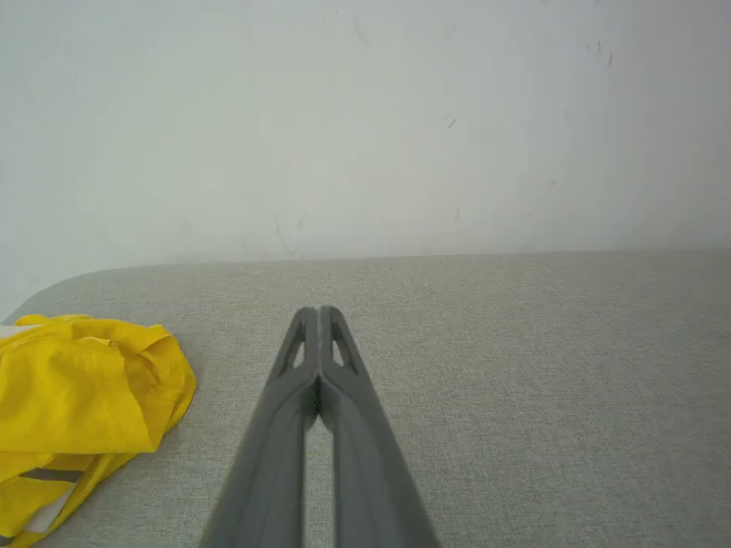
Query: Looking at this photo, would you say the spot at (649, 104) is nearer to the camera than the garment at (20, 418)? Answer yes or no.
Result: No.
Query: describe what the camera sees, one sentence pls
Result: A grey gripper points out over a grey, fabric-like surface with a crumpled yellow cloth at the left and a pale wall behind.
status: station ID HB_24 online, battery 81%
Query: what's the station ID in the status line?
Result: HB_24
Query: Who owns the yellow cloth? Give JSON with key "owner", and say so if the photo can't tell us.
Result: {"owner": "can't tell from the photo"}
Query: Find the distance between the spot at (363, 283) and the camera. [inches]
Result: 15.1 in.
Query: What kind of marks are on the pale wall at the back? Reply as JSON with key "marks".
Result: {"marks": "a few small scuffs or scratches"}
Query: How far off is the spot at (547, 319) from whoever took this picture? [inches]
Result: 13.1 in.
